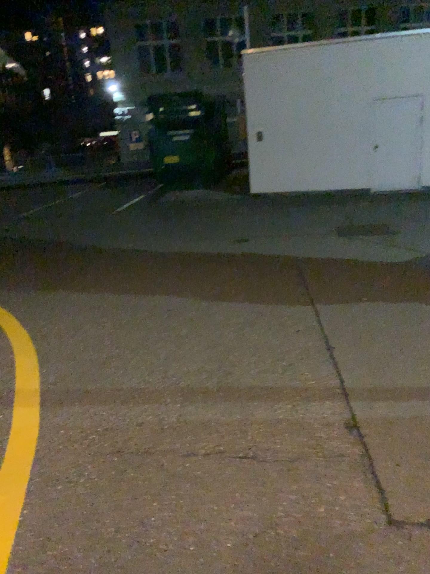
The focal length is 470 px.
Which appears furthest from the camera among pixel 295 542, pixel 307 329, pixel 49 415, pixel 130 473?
pixel 307 329

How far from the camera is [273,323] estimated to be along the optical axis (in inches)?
156

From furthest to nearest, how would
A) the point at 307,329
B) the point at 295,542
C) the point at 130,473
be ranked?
the point at 307,329 → the point at 130,473 → the point at 295,542

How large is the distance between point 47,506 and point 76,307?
2935 mm

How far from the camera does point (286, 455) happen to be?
2.24 metres

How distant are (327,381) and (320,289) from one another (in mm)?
1953

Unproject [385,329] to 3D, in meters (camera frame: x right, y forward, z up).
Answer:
(1.31, 3.63, -0.37)

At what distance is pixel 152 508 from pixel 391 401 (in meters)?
1.43

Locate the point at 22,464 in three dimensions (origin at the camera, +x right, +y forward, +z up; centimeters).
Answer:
(-95, 236, -91)

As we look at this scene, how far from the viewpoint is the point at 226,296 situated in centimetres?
478

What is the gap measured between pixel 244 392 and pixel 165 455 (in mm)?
717

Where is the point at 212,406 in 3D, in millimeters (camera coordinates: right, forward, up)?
(-7, 2758, -727)

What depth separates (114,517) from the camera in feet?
6.38

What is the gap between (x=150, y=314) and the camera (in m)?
4.40

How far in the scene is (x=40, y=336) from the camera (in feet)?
13.5

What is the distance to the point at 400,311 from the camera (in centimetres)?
397

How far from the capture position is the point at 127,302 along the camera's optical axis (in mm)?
4801

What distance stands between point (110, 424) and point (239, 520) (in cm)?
105

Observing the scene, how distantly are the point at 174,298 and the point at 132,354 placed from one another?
1349mm

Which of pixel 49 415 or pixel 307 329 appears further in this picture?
pixel 307 329

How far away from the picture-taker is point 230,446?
7.71 feet

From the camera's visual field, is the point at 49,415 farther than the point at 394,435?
Yes
